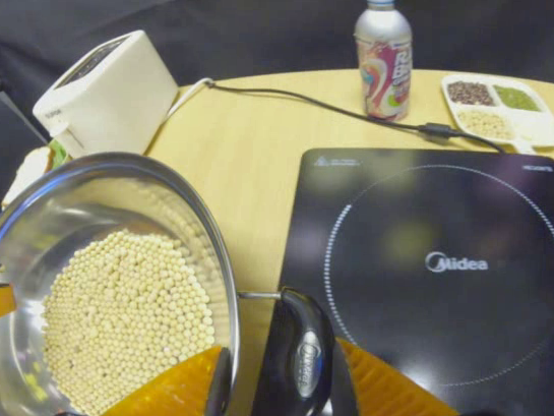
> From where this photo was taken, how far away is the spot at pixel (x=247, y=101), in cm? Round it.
around 51 cm
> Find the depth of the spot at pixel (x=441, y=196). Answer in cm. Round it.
around 26 cm
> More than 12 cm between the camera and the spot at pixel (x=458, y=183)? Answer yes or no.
yes
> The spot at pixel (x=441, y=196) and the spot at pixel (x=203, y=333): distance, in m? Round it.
around 0.23 m
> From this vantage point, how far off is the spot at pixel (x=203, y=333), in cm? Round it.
around 19 cm
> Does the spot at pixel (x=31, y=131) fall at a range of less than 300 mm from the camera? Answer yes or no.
no
